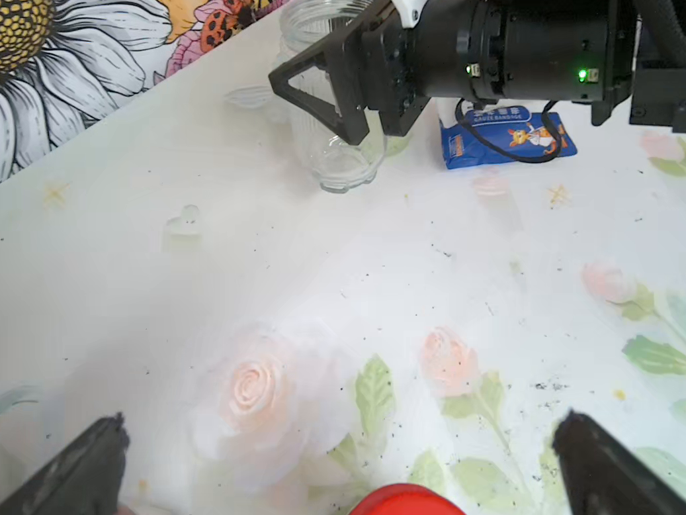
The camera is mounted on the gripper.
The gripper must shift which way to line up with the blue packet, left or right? Right.
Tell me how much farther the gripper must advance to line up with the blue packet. About 365mm.
